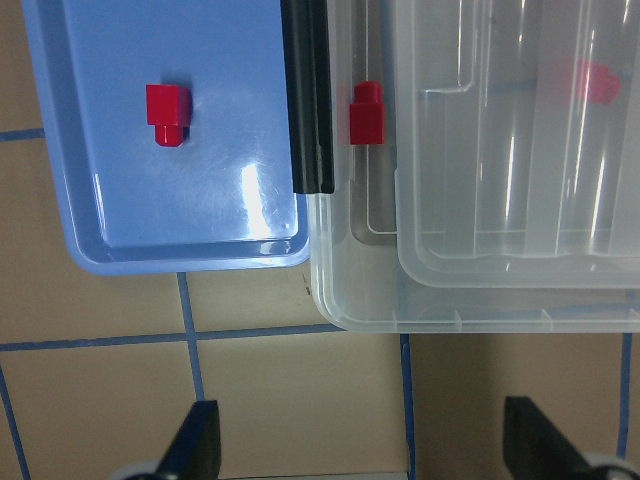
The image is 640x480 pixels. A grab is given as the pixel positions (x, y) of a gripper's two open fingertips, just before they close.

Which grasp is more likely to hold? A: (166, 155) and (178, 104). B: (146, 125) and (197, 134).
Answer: B

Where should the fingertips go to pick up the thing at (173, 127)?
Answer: [[145, 114], [199, 119]]

